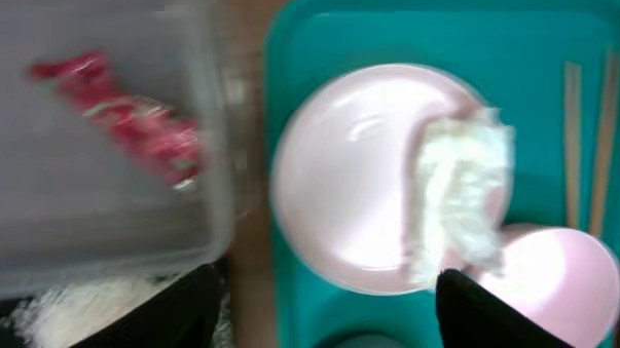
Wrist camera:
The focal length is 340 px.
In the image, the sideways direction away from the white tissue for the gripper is left.
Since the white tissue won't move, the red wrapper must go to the right in the image to meet it.
